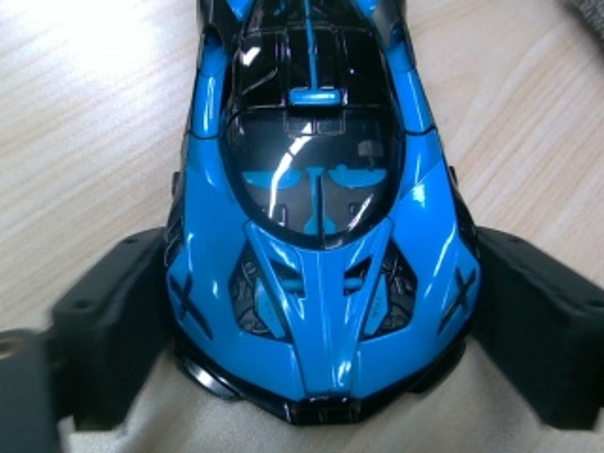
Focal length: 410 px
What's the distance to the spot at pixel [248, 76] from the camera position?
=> Close to 9.1 cm.
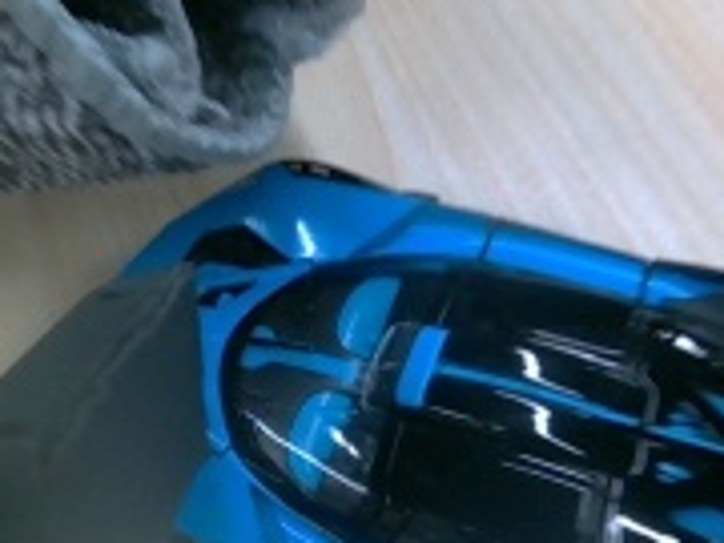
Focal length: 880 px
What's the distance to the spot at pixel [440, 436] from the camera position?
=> Close to 11.0 cm.
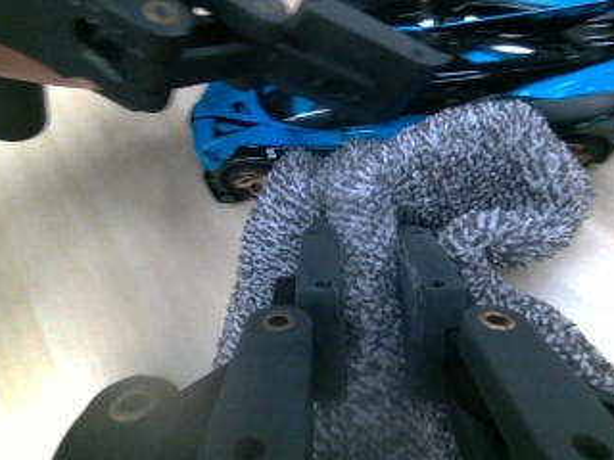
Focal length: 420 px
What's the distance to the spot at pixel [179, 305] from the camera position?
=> Close to 14.4 cm.
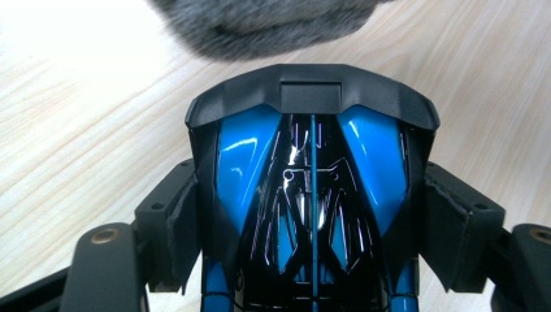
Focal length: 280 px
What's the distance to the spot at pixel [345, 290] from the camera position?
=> Close to 7.3 cm.
